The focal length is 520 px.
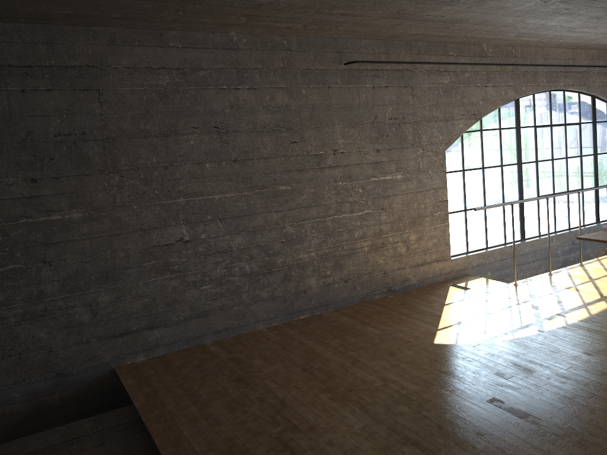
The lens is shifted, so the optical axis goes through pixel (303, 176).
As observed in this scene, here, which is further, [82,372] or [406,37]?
[406,37]

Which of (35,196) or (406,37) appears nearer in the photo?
(35,196)

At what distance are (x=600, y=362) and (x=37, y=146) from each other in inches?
160

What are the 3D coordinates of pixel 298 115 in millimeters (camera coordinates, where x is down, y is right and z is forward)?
(-542, -45, 4652)

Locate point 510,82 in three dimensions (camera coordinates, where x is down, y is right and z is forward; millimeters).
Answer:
(-1092, 2382, 6033)

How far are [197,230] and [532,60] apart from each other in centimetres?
448

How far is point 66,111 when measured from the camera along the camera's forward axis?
3.71 m

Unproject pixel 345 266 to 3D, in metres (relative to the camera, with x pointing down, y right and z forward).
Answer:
(0.85, 0.39, 4.94)

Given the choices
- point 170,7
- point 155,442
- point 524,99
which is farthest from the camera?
point 524,99

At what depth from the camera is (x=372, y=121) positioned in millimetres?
5061

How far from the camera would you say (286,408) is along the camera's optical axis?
3.12 m

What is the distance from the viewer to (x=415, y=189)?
5351 millimetres

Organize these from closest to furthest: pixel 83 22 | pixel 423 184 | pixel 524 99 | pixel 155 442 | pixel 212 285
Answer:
1. pixel 155 442
2. pixel 83 22
3. pixel 212 285
4. pixel 423 184
5. pixel 524 99

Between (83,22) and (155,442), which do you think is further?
(83,22)

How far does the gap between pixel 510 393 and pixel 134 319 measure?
2667mm

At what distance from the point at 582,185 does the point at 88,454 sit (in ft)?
21.0

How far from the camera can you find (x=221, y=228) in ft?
14.2

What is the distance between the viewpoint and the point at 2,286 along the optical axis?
3536 millimetres

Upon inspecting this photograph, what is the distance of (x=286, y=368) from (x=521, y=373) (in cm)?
155

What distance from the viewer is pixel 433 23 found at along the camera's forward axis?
4.50m

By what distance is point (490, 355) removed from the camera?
366cm

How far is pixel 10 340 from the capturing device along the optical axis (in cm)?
357

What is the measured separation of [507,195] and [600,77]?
29.4 metres
